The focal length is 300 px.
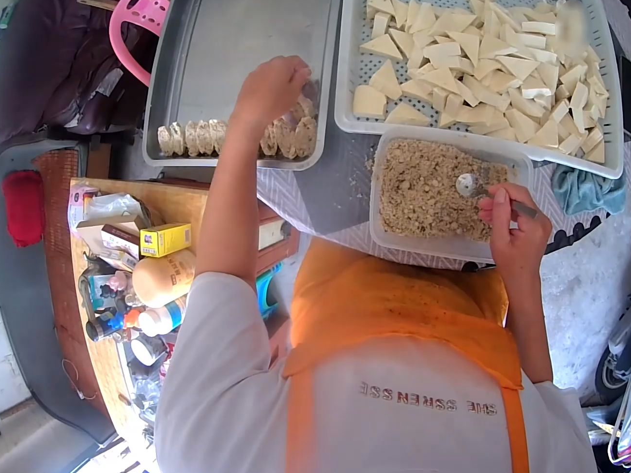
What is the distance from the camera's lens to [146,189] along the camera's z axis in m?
0.701

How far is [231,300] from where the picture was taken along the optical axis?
0.959 ft

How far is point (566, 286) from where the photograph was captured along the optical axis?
920 mm

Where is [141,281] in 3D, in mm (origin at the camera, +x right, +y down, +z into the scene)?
(-362, 89, 535)

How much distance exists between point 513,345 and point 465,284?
190mm

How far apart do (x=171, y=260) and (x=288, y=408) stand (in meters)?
0.505

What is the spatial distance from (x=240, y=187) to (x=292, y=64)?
0.577 feet

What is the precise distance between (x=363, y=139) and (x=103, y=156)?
4.315ft

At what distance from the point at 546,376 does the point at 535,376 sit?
0.032 metres

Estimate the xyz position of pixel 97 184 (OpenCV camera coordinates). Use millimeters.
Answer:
(-716, -173, 769)

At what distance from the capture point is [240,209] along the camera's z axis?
13.20 inches

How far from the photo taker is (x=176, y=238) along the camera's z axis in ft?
1.980

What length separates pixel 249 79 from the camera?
0.325 meters

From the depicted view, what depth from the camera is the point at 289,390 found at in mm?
203

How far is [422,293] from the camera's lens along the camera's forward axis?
37.2cm

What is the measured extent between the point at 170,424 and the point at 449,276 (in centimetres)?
42.5

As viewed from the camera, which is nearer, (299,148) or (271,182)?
(299,148)

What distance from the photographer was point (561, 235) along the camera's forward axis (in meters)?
0.357

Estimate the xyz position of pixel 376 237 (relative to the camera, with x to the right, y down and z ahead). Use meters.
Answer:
(0.075, 0.001, 0.361)
